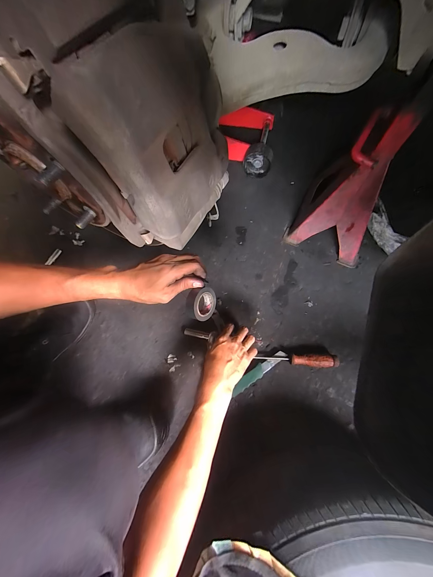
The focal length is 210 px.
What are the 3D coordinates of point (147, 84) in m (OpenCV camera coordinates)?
(-0.045, -0.132, 0.135)

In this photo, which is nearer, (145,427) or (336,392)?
(145,427)

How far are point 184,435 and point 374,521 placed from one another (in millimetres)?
254

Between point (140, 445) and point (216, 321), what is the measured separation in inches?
11.71

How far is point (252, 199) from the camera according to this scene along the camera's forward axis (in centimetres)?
69.5

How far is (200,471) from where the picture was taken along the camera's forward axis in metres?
0.302

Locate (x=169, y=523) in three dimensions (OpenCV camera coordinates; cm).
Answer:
(-5.8, 28.7, 25.6)

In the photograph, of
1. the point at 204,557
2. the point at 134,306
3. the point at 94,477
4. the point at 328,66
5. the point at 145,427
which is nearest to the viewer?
the point at 94,477

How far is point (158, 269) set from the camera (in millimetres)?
312

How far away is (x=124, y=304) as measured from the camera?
0.565 meters

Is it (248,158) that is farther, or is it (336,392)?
(248,158)

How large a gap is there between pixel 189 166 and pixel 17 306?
295mm

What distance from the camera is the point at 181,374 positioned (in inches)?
19.79

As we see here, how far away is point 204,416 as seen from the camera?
0.341m

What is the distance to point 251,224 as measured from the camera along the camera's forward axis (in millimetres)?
652

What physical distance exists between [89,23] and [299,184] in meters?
0.697

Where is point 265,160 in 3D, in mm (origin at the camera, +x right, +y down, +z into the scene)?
(158, -413, 673)

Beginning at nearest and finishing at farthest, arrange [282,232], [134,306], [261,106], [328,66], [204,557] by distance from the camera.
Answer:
[204,557] < [328,66] < [134,306] < [282,232] < [261,106]

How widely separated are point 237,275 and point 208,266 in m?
0.089

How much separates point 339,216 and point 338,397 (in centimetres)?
42.7

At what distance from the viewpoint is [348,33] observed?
0.351 metres

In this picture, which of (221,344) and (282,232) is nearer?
(221,344)

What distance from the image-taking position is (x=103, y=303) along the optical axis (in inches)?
22.16
